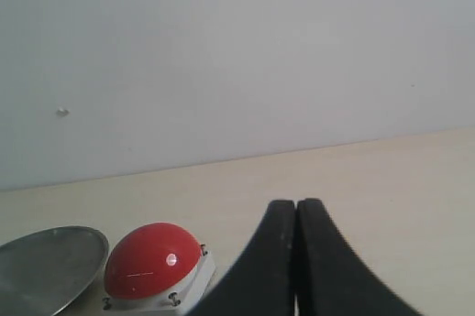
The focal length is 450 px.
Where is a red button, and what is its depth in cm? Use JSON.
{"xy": [152, 260], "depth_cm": 40.7}
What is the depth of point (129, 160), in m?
0.74
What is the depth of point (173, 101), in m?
0.69
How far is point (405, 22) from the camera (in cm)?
61.2
